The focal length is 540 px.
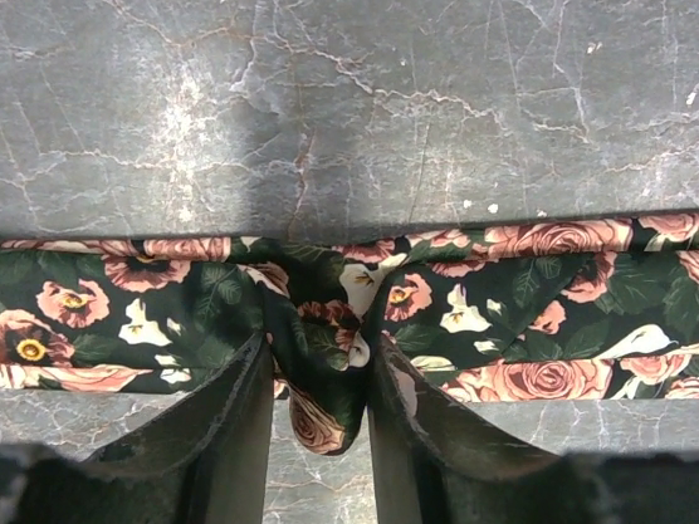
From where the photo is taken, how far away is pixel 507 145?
14.2 cm

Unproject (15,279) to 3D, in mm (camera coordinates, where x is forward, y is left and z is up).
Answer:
(139, 89, -5)

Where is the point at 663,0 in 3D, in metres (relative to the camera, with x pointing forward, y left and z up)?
(0.132, -0.074, 0.062)

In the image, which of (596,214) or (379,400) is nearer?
(379,400)

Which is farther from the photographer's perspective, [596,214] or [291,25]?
[596,214]

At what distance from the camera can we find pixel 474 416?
3.51 inches

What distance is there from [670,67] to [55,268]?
165 millimetres

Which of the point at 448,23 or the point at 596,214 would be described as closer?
the point at 448,23

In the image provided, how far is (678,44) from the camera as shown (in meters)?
0.136

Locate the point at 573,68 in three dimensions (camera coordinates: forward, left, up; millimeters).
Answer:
(136, -55, 47)

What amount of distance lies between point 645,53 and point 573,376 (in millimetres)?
90

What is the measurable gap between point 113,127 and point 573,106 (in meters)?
0.115

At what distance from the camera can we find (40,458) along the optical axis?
0.033 metres

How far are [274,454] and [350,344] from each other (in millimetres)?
55

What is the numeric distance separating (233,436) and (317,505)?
121 millimetres

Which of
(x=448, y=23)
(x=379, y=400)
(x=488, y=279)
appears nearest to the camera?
(x=379, y=400)

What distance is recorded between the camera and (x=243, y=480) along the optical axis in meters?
0.087

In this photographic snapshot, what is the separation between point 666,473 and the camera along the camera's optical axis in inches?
1.31

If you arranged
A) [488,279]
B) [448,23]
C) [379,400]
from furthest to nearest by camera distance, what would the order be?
1. [488,279]
2. [448,23]
3. [379,400]

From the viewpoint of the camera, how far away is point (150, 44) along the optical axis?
12.6 centimetres

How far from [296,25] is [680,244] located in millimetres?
118

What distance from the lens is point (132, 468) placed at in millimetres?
61

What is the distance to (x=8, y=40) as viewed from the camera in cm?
12.3
